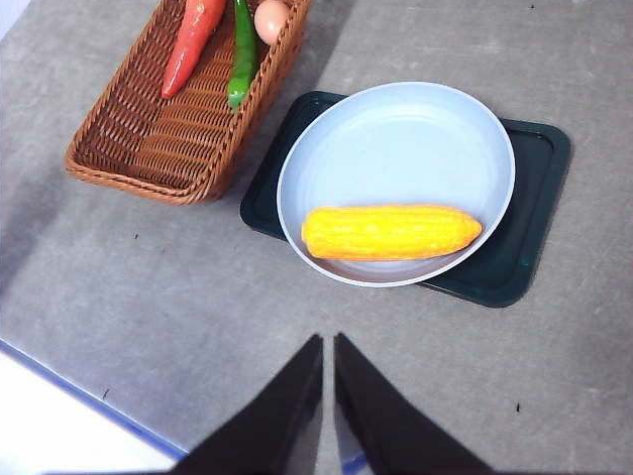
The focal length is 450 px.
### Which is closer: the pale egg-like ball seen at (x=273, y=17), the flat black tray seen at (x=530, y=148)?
The flat black tray.

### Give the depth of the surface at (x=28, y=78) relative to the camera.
68.3 cm.

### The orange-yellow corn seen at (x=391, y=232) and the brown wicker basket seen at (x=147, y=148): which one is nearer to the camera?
The orange-yellow corn.

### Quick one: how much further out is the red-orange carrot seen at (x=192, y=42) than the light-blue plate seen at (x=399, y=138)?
9.9 cm.

